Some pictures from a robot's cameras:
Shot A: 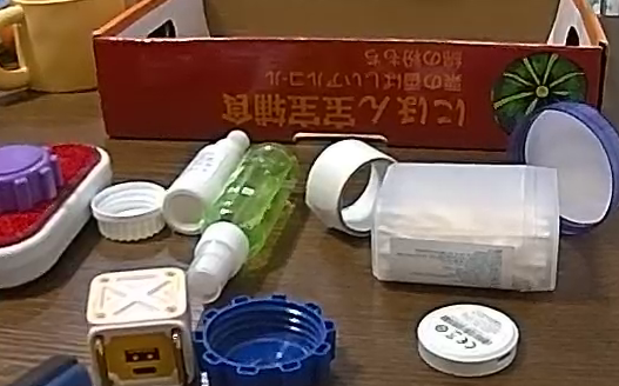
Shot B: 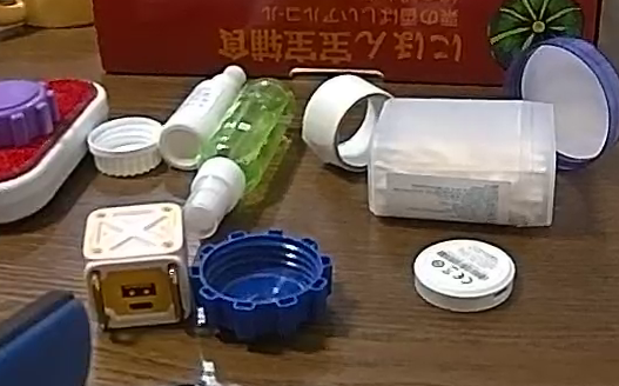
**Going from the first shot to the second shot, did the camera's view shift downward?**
yes

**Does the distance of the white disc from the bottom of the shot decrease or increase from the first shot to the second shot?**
increase

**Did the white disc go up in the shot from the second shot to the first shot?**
no

